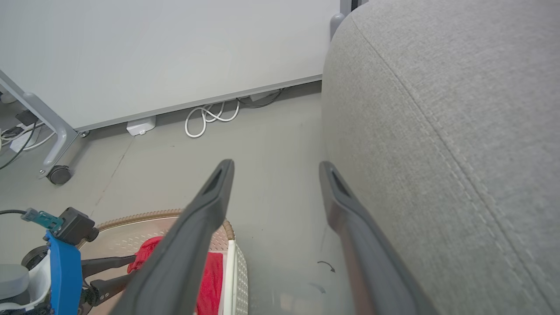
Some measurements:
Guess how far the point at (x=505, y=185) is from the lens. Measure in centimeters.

10.1

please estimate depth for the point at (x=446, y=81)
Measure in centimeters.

14.9

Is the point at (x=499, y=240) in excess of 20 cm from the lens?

No.

